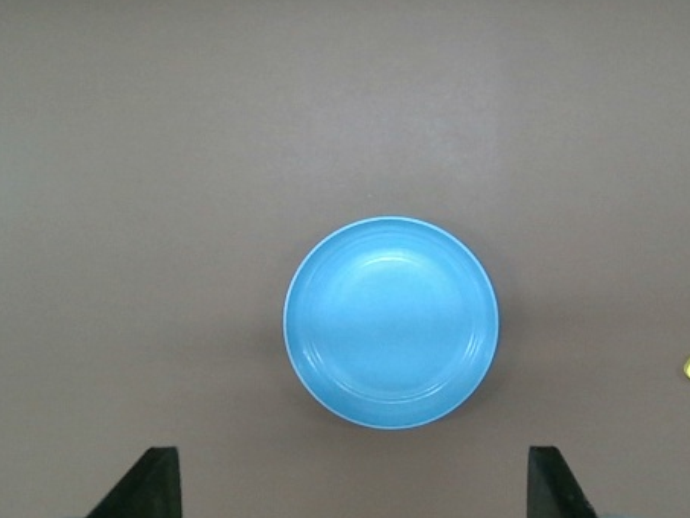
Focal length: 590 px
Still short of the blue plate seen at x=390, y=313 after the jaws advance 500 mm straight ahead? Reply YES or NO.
NO
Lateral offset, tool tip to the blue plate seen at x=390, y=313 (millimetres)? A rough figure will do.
right by 7 mm
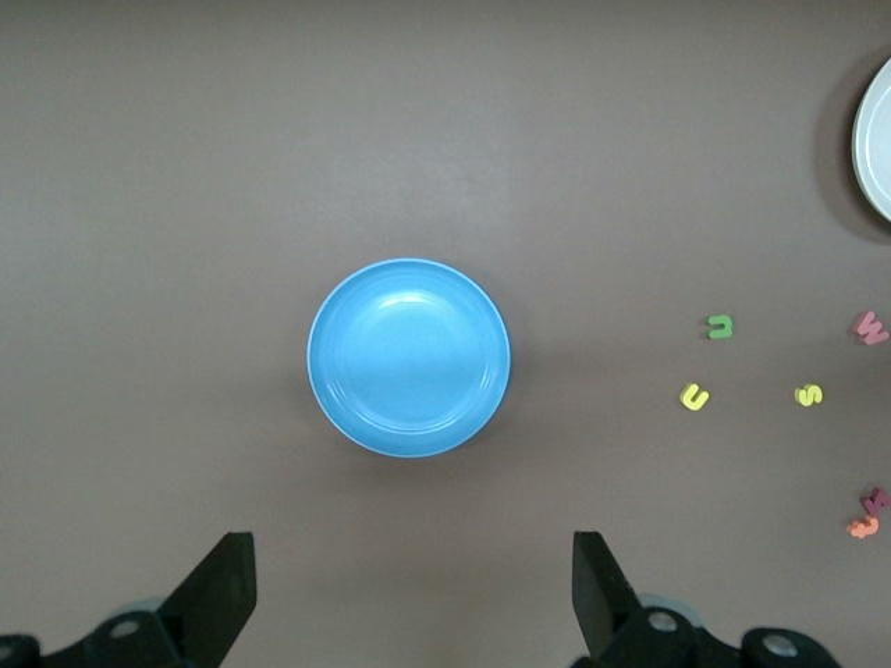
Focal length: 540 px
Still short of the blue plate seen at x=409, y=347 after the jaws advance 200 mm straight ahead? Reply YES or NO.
YES
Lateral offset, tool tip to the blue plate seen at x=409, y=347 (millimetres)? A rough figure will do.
left by 30 mm
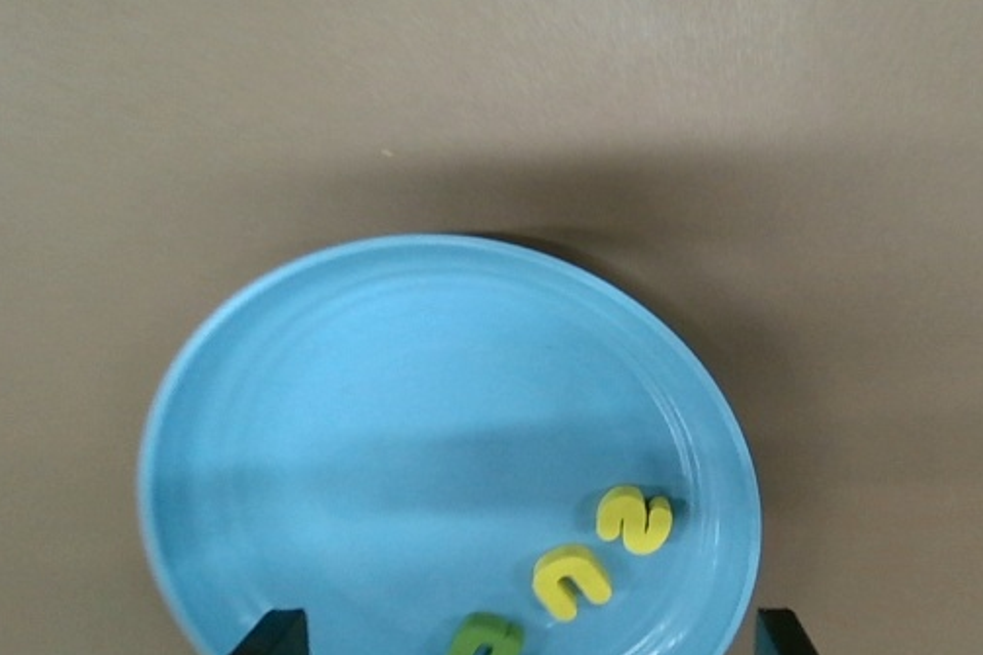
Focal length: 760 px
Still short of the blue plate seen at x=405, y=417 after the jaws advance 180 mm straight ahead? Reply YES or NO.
NO
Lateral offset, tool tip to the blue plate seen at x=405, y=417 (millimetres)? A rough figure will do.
left by 48 mm
